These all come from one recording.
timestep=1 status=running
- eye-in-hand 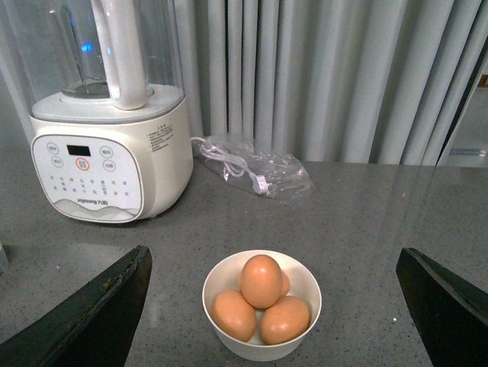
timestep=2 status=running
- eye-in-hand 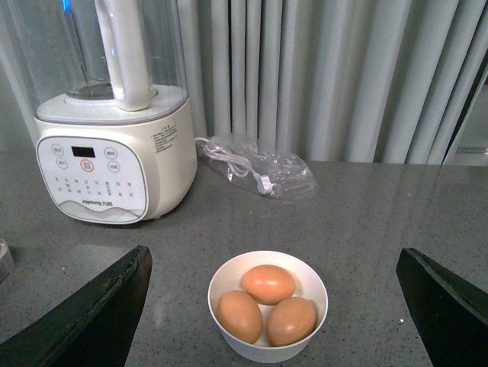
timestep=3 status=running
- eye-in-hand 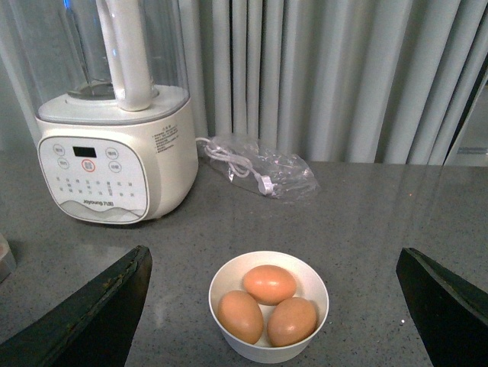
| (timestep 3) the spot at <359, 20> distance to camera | 21.4 inches |
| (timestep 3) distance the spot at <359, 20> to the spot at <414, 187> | 12.8 inches |
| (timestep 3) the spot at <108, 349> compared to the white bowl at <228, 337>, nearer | the spot at <108, 349> |
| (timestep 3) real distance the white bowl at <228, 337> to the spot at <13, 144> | 28.6 inches |
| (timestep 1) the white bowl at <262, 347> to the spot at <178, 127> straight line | 12.5 inches |
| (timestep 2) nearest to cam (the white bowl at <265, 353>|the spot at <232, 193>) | the white bowl at <265, 353> |
